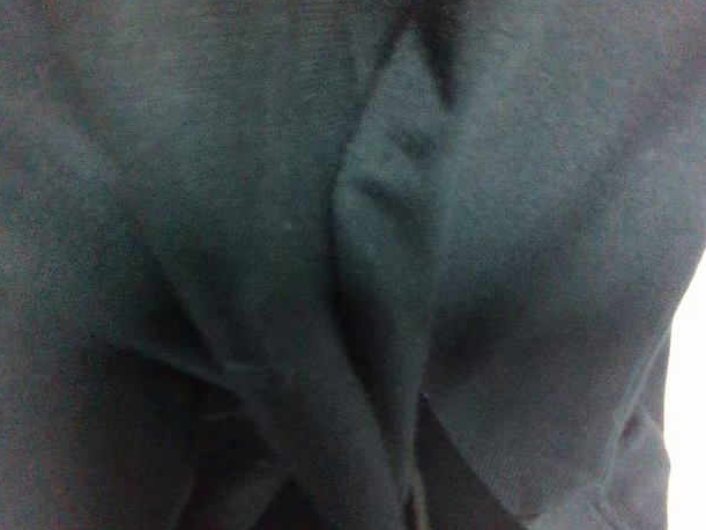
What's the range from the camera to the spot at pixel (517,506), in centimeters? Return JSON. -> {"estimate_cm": 14.9}
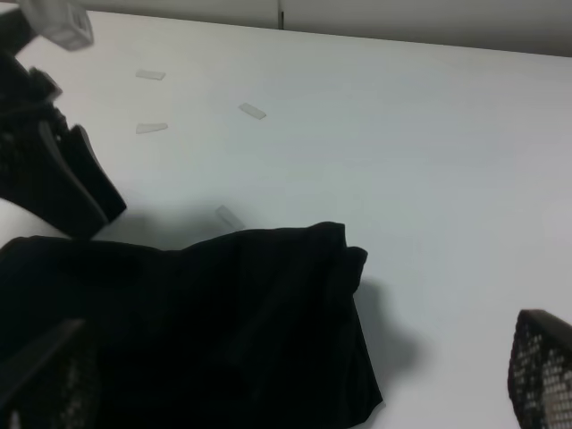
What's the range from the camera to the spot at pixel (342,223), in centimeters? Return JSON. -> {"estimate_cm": 48.3}
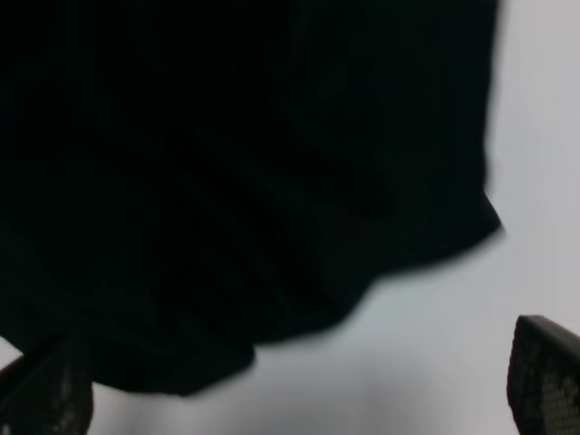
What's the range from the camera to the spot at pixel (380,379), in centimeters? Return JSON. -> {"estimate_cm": 23.3}
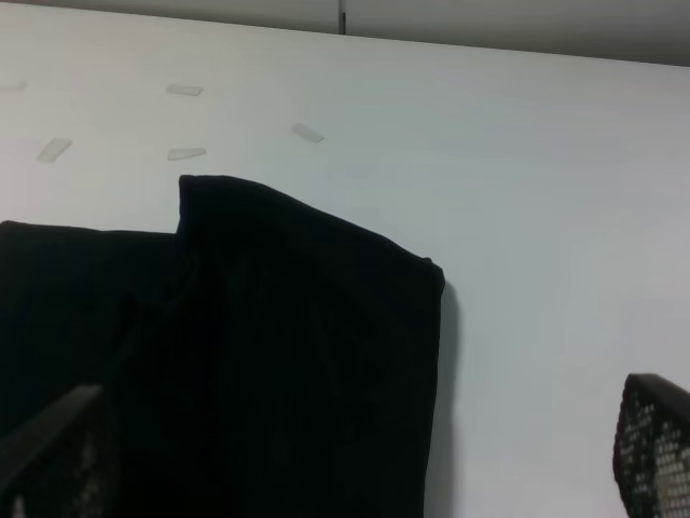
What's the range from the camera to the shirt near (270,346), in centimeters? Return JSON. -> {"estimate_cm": 39.9}
